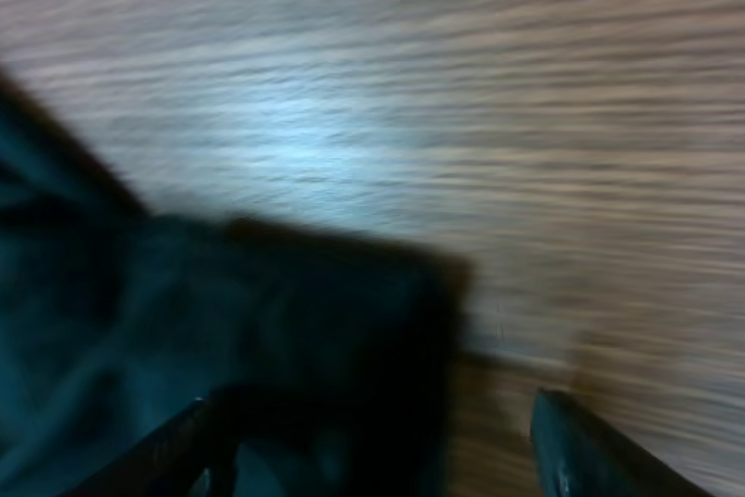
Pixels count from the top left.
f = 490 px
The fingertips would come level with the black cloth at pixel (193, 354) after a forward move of 31 mm.
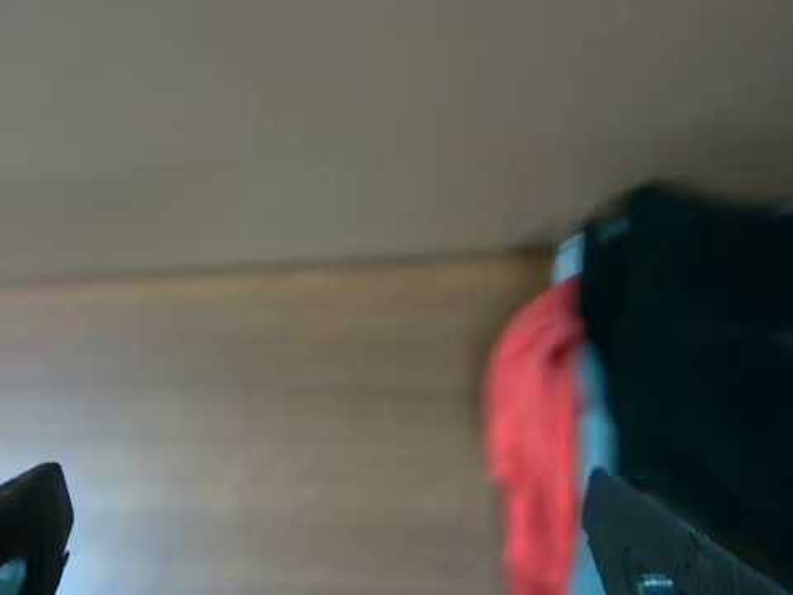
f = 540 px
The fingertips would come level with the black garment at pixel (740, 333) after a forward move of 182 mm.
